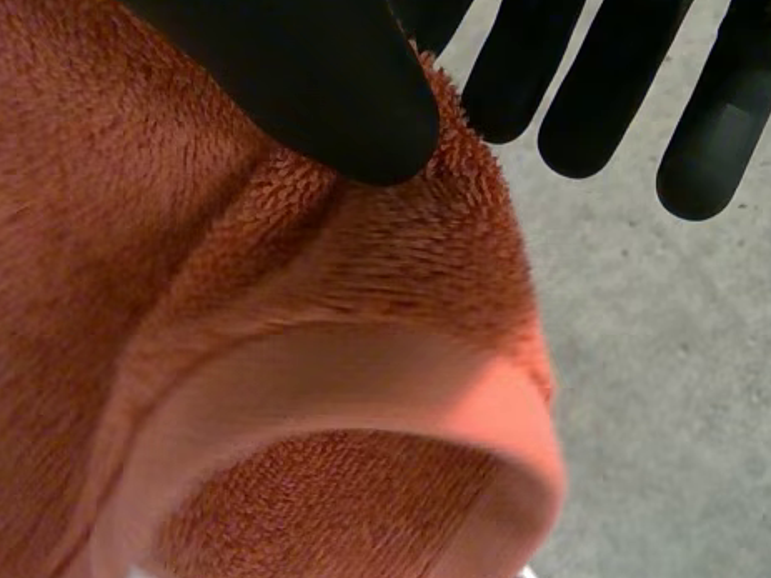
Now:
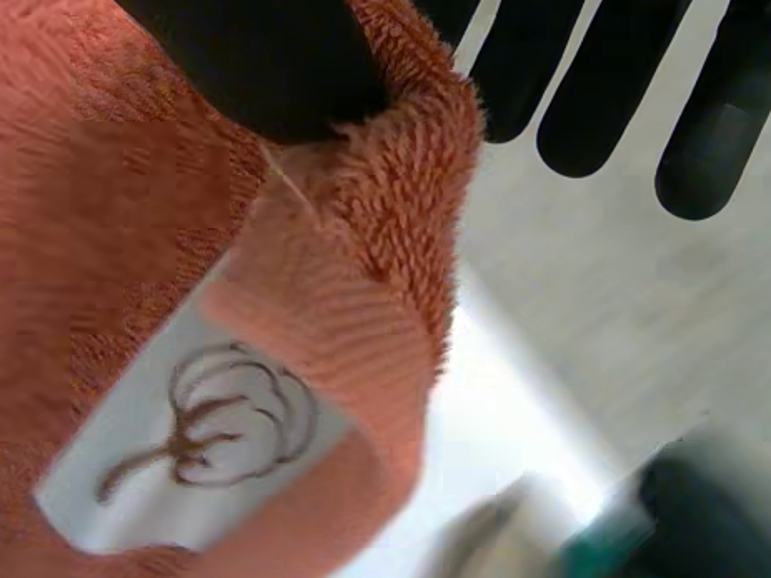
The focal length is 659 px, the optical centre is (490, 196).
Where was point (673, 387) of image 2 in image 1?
[567, 449]
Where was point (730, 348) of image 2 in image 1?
[610, 418]
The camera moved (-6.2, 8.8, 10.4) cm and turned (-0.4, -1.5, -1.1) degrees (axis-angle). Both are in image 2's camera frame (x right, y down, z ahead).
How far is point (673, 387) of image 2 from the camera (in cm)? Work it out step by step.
Same point in image 1: (567, 449)
Lens distortion: small
Corrected for the turn = (567, 449) rotated by (0.4, 1.5, 1.1) degrees = (579, 446)
Shift in x = 579 - 673 = -94 px
Pixels from centre = 579 - 490 = 89 px
Depth = (focal length * move right - pixels from centre * move ahead) / shift = (659 * (-6.2) - 89 * 10.4) / (-94) = (-4085.8 - 925.6) / (-94) = -5011.4 / (-94) = 53.3 cm
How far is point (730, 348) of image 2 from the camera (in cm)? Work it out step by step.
Same point in image 1: (610, 418)
Lens distortion: small
Corrected for the turn = (610, 418) rotated by (0.4, 1.5, 1.1) degrees = (623, 416)
Shift in x = 623 - 730 = -107 px
Pixels from centre = 623 - 490 = 133 px
Depth = (focal length * move right - pixels from centre * move ahead) / shift = (659 * (-6.2) - 133 * 10.4) / (-107) = (-4085.8 - 1383.2) / (-107) = -5469 / (-107) = 51.1 cm
